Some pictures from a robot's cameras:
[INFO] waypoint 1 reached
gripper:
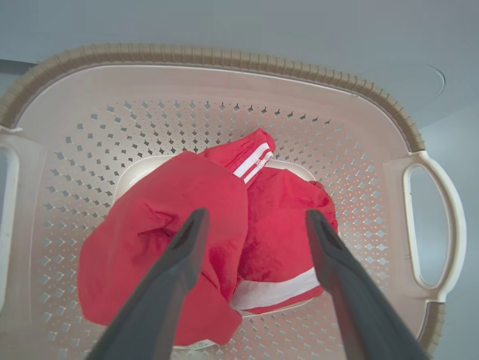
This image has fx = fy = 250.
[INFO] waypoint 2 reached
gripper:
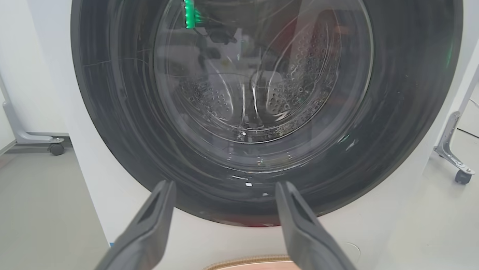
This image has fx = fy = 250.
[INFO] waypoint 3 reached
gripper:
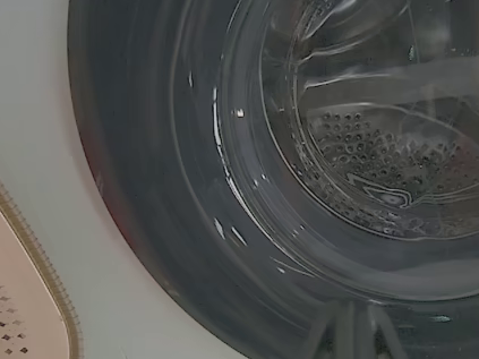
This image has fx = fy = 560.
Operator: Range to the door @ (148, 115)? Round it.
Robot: approx. 40 cm
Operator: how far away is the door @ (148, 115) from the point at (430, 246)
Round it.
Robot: approx. 24 cm
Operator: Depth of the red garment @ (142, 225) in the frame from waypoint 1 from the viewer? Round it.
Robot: approx. 12 cm
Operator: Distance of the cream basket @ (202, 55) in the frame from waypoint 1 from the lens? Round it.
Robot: approx. 16 cm
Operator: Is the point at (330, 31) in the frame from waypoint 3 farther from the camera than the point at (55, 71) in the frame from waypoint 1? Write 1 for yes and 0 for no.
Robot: 1
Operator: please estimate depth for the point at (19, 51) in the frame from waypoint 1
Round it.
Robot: approx. 24 cm
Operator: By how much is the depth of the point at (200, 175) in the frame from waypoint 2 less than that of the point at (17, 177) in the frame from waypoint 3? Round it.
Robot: 10 cm
